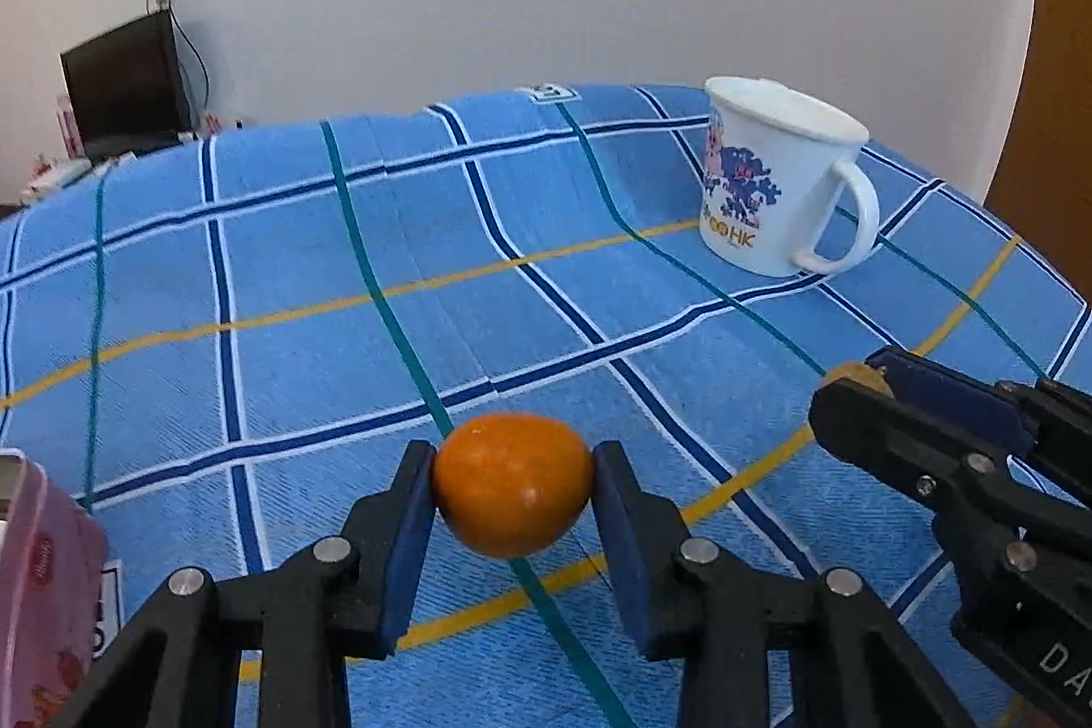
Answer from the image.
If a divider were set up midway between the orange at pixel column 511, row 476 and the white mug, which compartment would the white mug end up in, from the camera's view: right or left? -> right
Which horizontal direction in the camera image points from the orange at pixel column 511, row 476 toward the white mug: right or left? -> right
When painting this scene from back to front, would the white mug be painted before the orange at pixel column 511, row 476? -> yes
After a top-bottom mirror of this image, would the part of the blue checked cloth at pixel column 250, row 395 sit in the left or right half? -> left
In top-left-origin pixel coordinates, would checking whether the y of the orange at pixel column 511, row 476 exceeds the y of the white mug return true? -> yes
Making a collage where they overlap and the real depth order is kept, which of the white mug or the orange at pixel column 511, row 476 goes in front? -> the orange
